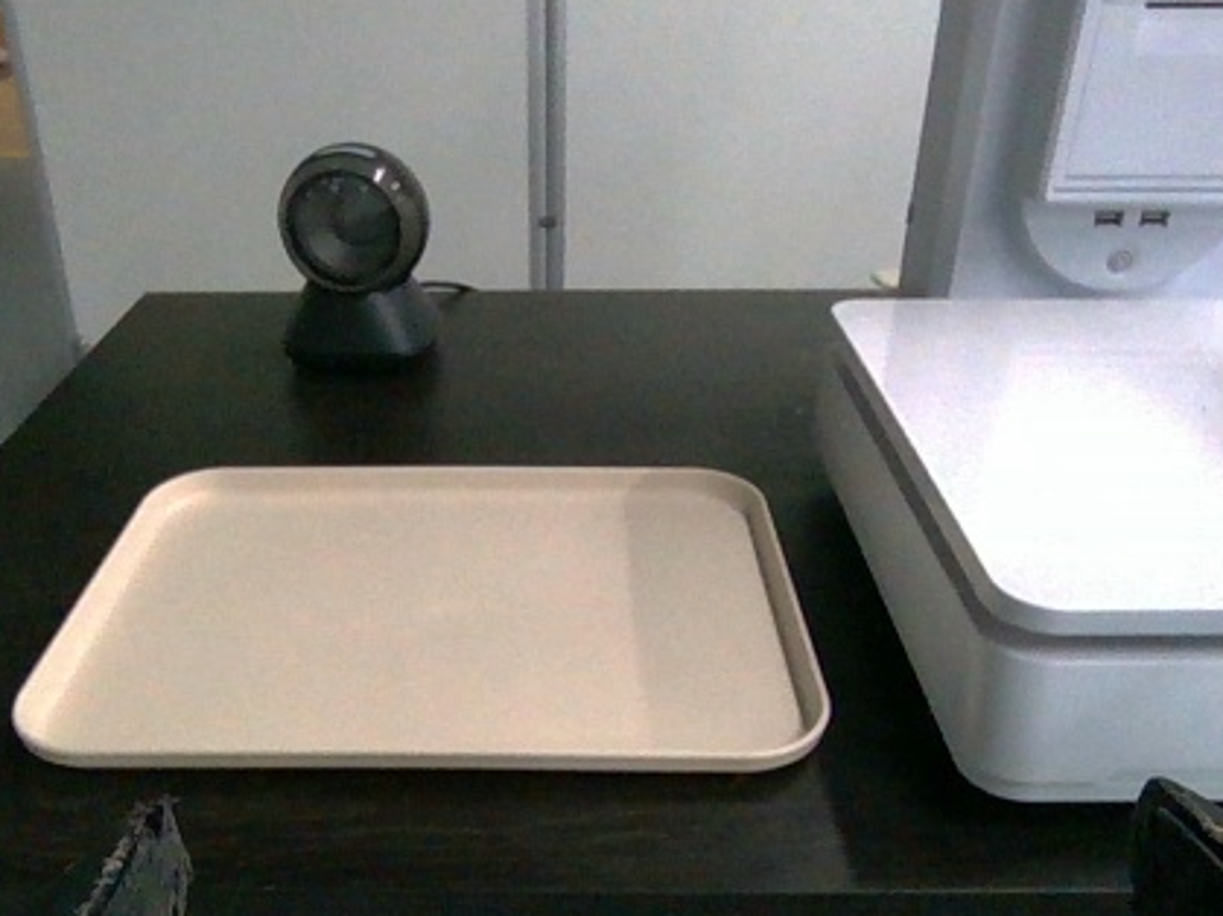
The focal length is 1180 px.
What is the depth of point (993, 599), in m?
0.360
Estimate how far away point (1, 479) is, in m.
0.613
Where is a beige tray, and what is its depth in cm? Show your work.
Position in the image: (275, 616)
Endpoints: (72, 615), (802, 621)
Size in the image = sqrt((802 - 72)^2 + (621 - 615)^2) = 730 px
True size ≈ 29.7 cm
Distance = focal length * true size / size in the image = 1180 * 29.7 / 730 = 48.0 cm
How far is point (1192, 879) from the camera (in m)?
0.086
